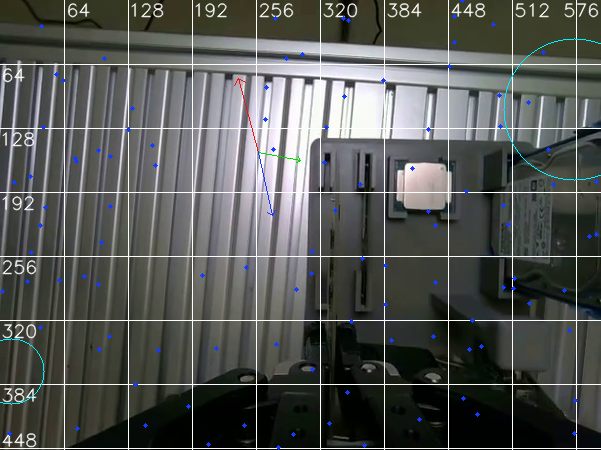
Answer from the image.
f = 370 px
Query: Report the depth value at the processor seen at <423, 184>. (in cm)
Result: 32.9
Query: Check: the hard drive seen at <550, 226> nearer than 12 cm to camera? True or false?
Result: false
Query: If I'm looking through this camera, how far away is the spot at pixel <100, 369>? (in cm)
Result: 36.6
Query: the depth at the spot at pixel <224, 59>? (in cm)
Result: 36.6
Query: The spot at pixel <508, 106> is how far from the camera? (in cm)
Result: 34.7
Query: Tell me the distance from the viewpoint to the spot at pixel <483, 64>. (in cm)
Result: 34.8
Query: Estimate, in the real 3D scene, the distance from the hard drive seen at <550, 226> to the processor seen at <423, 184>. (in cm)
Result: 11.0
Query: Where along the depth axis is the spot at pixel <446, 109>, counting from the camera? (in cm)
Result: 35.0
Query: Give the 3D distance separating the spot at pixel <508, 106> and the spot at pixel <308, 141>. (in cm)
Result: 19.2
